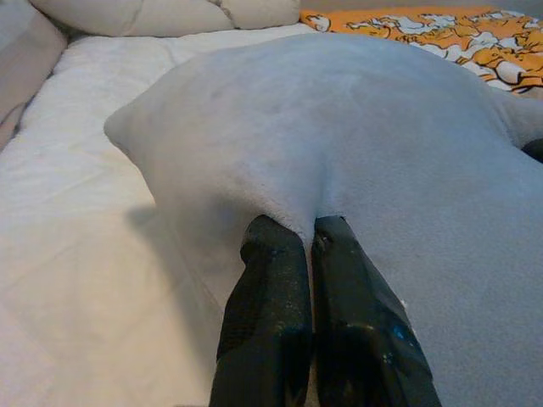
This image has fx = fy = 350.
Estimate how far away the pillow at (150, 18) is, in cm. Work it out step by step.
True span ~ 67.6 cm
Edges: (54, 18), (297, 18)
Span in pixels = 297 - 54 = 243 px
Depth = focal length * true span / span in pixels = 350 * 67.6 / 243 = 97.4 cm
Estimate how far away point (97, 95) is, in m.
0.653
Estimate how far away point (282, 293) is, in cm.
6.4
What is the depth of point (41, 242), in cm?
36.2
